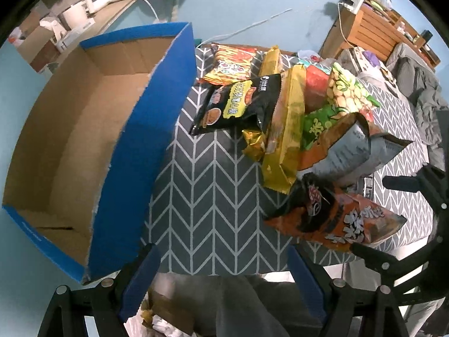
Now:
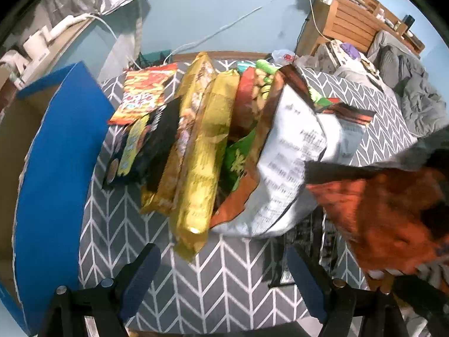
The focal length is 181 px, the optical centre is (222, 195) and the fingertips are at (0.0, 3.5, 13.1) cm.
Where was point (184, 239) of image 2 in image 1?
[283, 173]
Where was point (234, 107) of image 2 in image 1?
[304, 91]
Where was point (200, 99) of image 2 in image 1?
[282, 80]
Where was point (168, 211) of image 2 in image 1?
[261, 155]
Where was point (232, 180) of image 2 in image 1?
[310, 140]
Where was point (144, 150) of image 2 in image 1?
[255, 102]
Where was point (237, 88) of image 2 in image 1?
[305, 79]
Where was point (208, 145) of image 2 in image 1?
[295, 113]
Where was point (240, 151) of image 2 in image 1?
[318, 120]
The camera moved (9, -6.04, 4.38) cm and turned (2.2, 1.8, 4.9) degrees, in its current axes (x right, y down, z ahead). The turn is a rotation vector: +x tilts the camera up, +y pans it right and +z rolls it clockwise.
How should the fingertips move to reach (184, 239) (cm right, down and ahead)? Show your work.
Same point in image 1: (283, 173)
Lens distortion: small
With the camera's turn undone = (283, 173) rotated by (-2.2, -1.8, -4.9) degrees = (275, 175)
Disparity in x = 275 − 184 = 91 px
Pixels from centre = 275 − 222 = 53 px
Depth = (focal length × move right − pixels from centre × move ahead) / disparity = (181 × 9 − 53 × 4.38) / 91 = (1629 − 232.14) / 91 = 1396.86 / 91 = 15.4 cm
Right of the camera = (x − centre x) × depth / focal length = (184 − 222) × 15.4 / 181 = -3.2 cm
Down from the camera = (y − centre y) × depth / focal length = (239 − 195) × 15.4 / 181 = 3.7 cm
Offset = (right, down, depth) − fingertips = (-3.2, 3.7, 15.4) − (0.0, 3.5, 13.1) = (-3.2, 0.2, 2.3) cm
Is that point where the fingertips would close? no
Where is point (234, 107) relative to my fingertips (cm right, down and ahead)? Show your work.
Same point in image 1: (304, 91)
Lens distortion: too large to triangulate
Depth ≈ 18.6 cm
Right of the camera ≈ 1.4 cm
Down from the camera ≈ -9.9 cm
Offset = (right, down, depth) − fingertips = (1.4, -9.9, 18.6) − (0.0, 3.5, 13.1) = (1.4, -13.4, 5.5) cm
Is that point where the fingertips would close? no
